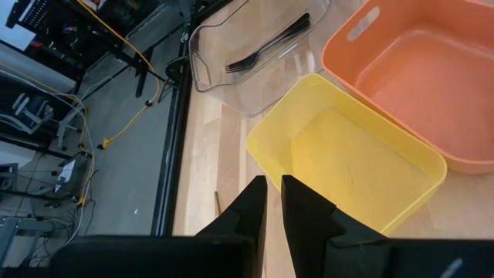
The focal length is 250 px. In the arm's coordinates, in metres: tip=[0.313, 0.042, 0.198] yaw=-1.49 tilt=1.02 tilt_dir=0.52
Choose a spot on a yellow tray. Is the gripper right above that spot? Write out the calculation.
Yellow tray: at (323, 141)
Where the gripper would land: (374, 243)
Offset right in the image ≈ -0.034 m
Offset up in the image ≈ 0.131 m
Image right, in the arm's axes = (cos(yaw), sin(yaw)) = (cos(-1.49), sin(-1.49)) = (0.081, -0.997)
Image up, in the arm's axes = (-sin(yaw), cos(yaw)) = (0.997, 0.081)
Move = offset right × image right + offset up × image up = -0.034 × (0.081, -0.997) + 0.131 × (0.997, 0.081) = (0.128, 0.045) m
Goal = tip + move = (0.313, 0.042) + (0.128, 0.045) = (0.441, 0.087) m
Distance to move = √(0.128² + 0.045²) = 0.136 m
Lined up (within 0.02 m)? 0.136 ≥ 0.02, so no
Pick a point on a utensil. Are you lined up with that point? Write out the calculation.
Utensil: at (301, 25)
Where the gripper would land: (374, 243)
Offset right in the image ≈ -0.031 m
Offset up in the image ≈ 0.361 m
Image right, in the arm's axes = (cos(yaw), sin(yaw)) = (cos(-1.49), sin(-1.49)) = (0.081, -0.997)
Image up, in the arm's axes = (-sin(yaw), cos(yaw)) = (0.997, 0.081)
Move = offset right × image right + offset up × image up = -0.031 × (0.081, -0.997) + 0.361 × (0.997, 0.081) = (0.357, 0.060) m
Goal = tip + move = (0.313, 0.042) + (0.357, 0.060) = (0.670, 0.102) m
Distance to move = √(0.357² + 0.060²) = 0.362 m
Lined up (within 0.02 m)? 0.362 ≥ 0.02, so no
